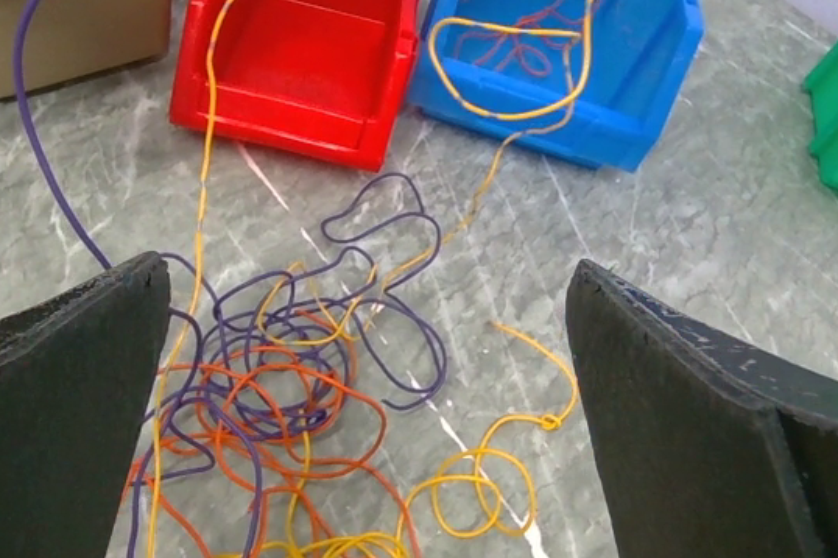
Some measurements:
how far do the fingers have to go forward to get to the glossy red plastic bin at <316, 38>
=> 0.304m
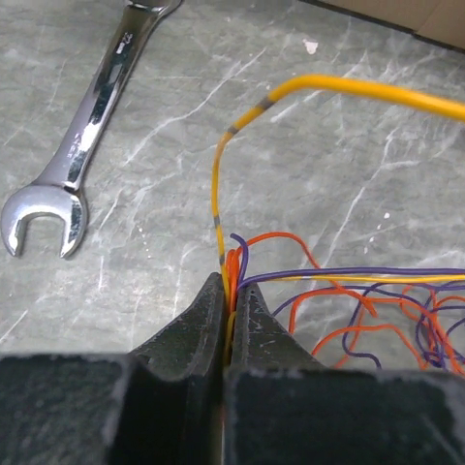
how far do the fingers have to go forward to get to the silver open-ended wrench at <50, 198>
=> 0.093m
